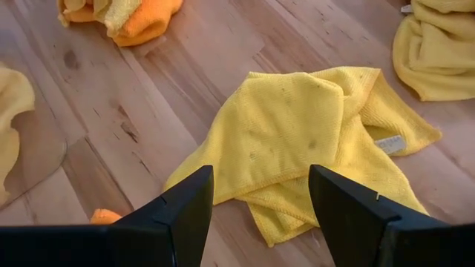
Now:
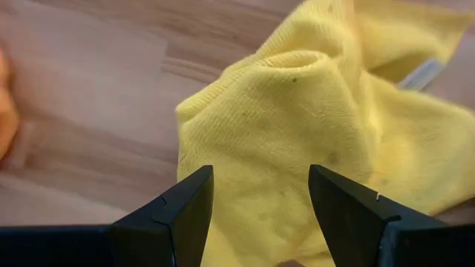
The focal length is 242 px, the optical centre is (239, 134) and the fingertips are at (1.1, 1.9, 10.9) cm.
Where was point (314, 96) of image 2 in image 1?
[323, 101]
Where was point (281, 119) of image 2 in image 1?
[299, 104]
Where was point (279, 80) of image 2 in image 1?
[311, 82]
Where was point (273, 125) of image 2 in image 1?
[293, 105]
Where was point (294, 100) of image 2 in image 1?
[311, 97]
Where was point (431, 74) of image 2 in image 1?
[396, 147]
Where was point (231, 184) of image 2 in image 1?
[249, 122]
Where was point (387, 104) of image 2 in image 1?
[363, 148]
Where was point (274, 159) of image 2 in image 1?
[281, 126]
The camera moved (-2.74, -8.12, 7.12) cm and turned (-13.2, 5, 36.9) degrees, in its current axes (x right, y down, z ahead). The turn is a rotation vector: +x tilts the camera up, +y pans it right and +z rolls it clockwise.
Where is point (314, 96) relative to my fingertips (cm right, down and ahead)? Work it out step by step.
In image 1: (323, 101)
Lens distortion: small
Without the rotation = (323, 101) rotated by (13.2, -5, -36.9) degrees = (251, 5)
Disparity in y = 5 - 96 = -91 px
Pixels from centre = 5 - 134 = -129 px
Depth = (focal length · move down - pixels from centre · move ahead) / disparity = (242 · (-8.12) - (-129) · 7.12) / (-91) = (-1965.04 - (-918.48)) / (-91) = -1046.56 / (-91) = 11.5 cm
Right of the camera = (x - centre x) · depth / focal length = (314 - 239) · 11.5 / 242 = 3.6 cm
Down from the camera = (y - centre y) · depth / focal length = (96 - 134) · 11.5 / 242 = -1.8 cm
Offset = (right, down, depth) - fingertips = (3.6, -1.8, 11.5) - (1.1, 1.9, 10.9) = (2.5, -3.7, 0.6) cm
Would closing now pinch that exact spot? no
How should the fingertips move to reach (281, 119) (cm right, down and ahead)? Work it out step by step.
In image 1: (299, 104)
Lens distortion: small
Without the rotation = (299, 104) rotated by (13.2, -5, -36.9) degrees = (232, 23)
Disparity in y = 23 - 119 = -96 px
Pixels from centre = 23 - 134 = -111 px
Depth = (focal length · move down - pixels from centre · move ahead) / disparity = (242 · (-8.12) - (-111) · 7.12) / (-96) = (-1965.04 - (-790.32)) / (-96) = -1174.72 / (-96) = 12.2 cm
Right of the camera = (x - centre x) · depth / focal length = (281 - 239) · 12.2 / 242 = 2.1 cm
Down from the camera = (y - centre y) · depth / focal length = (119 - 134) · 12.2 / 242 = -0.8 cm
Offset = (right, down, depth) - fingertips = (2.1, -0.8, 12.2) - (1.1, 1.9, 10.9) = (1.0, -2.7, 1.3) cm
Would closing now pinch that exact spot? no
